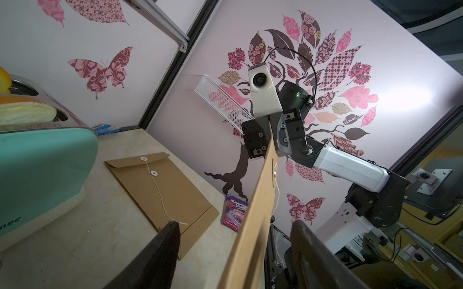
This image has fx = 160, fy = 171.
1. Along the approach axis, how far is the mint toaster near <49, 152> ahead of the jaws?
12.7 cm.
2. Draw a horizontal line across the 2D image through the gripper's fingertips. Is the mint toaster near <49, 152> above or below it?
Above.
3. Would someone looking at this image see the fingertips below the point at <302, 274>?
No.
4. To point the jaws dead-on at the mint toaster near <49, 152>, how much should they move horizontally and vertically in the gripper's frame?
Left: 25.0 cm / down: 2.6 cm.
